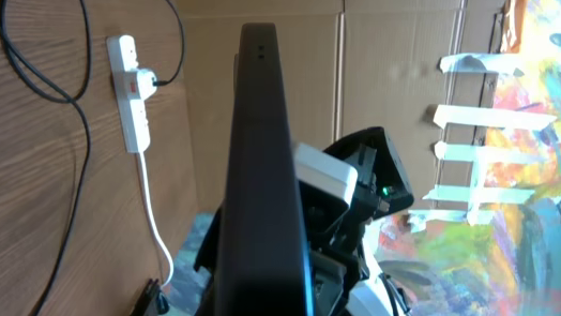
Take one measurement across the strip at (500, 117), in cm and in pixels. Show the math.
Physical size ~ 34.5 cm
Edges: (435, 116), (556, 119)
Size in the image = sqrt((556 - 435)**2 + (119 - 116)**2) = 121 px
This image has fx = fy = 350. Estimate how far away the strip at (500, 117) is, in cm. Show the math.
Depth = focal length * physical size / size in the image = 350 * 34.5 / 121 = 99.8 cm
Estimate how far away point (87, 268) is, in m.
0.511
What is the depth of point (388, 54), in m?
0.934
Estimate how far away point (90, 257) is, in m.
0.520
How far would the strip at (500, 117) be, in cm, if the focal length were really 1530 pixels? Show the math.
Depth = focal length * physical size / size in the image = 1530 * 34.5 / 121 = 436.2 cm
